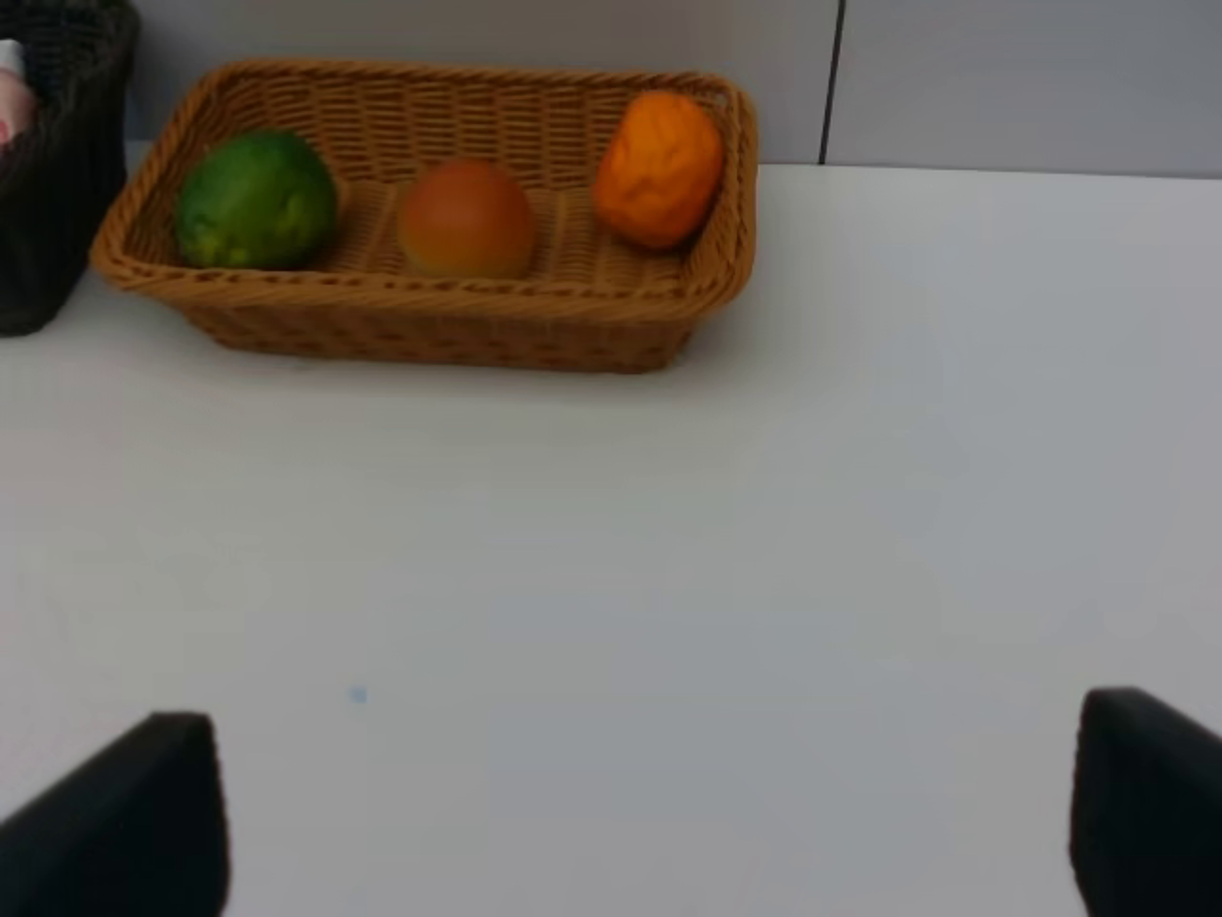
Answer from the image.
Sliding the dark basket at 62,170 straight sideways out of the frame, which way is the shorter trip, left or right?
left
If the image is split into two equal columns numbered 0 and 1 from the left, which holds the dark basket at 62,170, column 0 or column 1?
column 0
